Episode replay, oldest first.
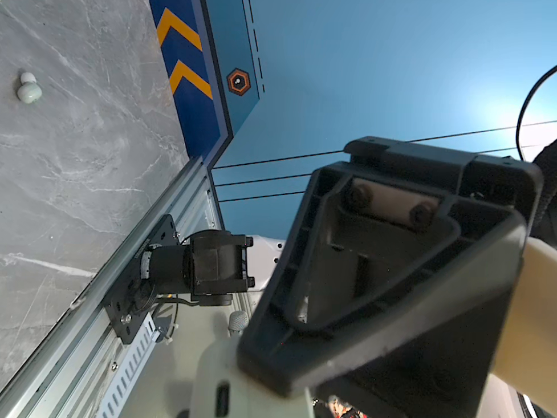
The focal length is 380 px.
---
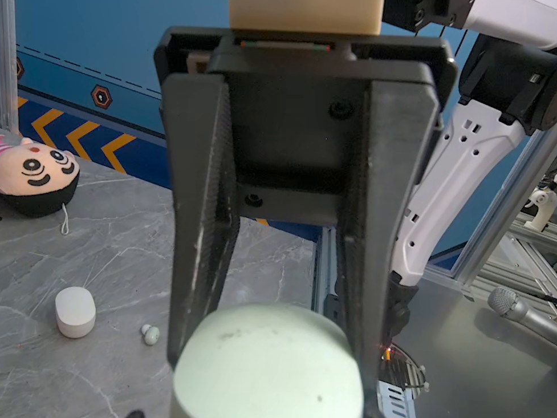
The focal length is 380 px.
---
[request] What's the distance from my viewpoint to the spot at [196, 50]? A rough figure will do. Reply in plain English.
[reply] Around 14 cm.
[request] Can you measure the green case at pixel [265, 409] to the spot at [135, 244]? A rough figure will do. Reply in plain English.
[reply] They're about 57 cm apart.
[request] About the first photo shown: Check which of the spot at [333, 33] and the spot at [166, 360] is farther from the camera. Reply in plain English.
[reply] The spot at [333, 33] is further away.
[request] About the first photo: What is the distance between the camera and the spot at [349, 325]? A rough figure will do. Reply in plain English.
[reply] The camera is 9 cm from the spot at [349, 325].
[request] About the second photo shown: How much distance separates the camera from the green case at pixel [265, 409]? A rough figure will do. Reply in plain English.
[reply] Around 7 cm.
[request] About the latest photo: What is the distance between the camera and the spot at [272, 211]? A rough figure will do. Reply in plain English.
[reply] About 16 cm from the camera.
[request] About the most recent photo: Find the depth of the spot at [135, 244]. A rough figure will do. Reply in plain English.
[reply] The depth is 59 cm.
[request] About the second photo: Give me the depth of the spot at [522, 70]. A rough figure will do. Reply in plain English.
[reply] It's about 37 cm away.
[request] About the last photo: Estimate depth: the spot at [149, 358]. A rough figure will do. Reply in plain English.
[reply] Close to 44 cm.
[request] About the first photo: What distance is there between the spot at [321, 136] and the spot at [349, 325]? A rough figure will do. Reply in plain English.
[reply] About 68 cm.
